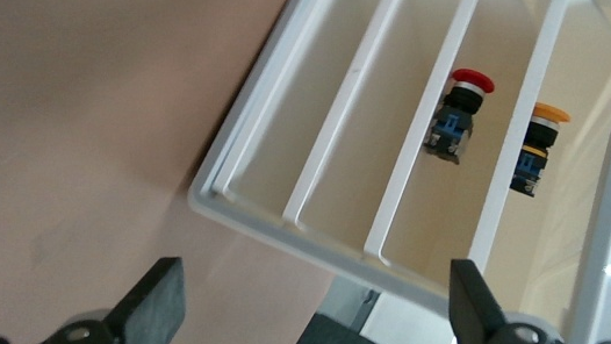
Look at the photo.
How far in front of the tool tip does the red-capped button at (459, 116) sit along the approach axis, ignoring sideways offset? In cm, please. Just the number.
21.7
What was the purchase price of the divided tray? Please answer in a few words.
The photo cannot reveal its price.
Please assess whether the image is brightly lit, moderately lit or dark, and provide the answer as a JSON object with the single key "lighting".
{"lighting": "moderately lit"}
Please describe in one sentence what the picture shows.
The picture shows a pale, divided tray holding a red-capped and an orange-capped push button in separate compartments, with two dark gripper fingers visible at the lower edge.
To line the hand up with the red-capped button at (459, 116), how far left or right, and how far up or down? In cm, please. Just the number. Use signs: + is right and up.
[10.5, 4.1]
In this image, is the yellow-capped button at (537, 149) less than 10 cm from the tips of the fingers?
No.
